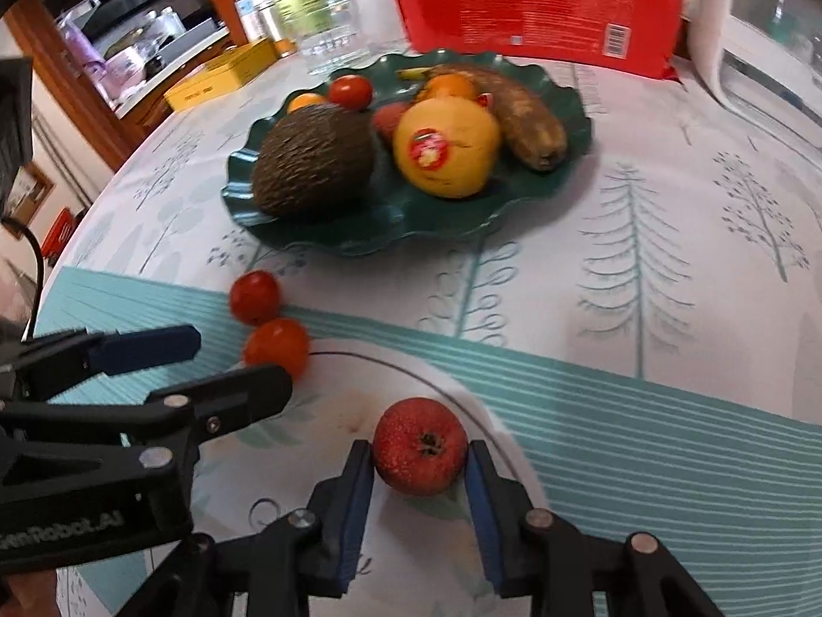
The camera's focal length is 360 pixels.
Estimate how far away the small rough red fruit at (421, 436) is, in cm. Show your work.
Actual span: about 3.2 cm
Endpoints: (408, 495), (430, 399)
Span in the image = sqrt((430 - 408)^2 + (495 - 399)^2) = 98 px
Depth = focal length * actual span / span in the image = 360 * 3.2 / 98 = 11.8 cm
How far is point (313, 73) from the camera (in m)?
0.31
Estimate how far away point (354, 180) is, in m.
0.16
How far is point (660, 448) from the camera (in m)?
0.12
